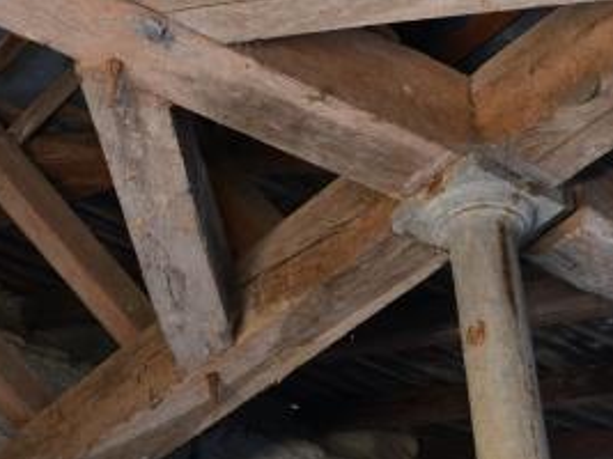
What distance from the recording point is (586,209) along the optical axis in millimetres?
2504

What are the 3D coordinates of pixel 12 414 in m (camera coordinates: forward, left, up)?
(3.14, 0.55, -0.34)

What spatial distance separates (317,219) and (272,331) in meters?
0.19

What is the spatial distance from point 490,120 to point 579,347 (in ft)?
4.60

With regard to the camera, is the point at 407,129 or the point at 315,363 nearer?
the point at 407,129

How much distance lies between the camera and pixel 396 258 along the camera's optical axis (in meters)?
2.51

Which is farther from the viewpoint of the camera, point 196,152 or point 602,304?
point 602,304

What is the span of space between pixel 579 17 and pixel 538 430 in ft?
1.87

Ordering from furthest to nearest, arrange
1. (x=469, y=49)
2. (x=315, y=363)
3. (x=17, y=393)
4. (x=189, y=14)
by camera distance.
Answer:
(x=315, y=363) → (x=17, y=393) → (x=469, y=49) → (x=189, y=14)

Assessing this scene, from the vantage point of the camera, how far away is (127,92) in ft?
7.17

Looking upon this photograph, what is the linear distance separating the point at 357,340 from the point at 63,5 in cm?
182

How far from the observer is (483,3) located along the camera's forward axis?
2.10m

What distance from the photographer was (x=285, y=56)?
7.18 ft

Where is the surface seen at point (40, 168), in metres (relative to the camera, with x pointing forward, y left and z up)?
(3.11, 0.49, 0.11)

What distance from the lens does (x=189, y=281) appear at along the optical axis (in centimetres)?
254

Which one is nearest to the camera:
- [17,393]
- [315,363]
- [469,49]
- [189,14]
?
[189,14]

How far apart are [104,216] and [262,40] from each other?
131 centimetres

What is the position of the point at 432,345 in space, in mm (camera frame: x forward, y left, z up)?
(3741, -281, -258)

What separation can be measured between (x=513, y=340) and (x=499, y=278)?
0.31ft

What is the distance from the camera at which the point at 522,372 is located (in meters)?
2.30

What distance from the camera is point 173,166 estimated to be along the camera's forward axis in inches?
91.7

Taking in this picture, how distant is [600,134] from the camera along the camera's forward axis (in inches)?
92.2

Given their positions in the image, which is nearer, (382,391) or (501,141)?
(501,141)
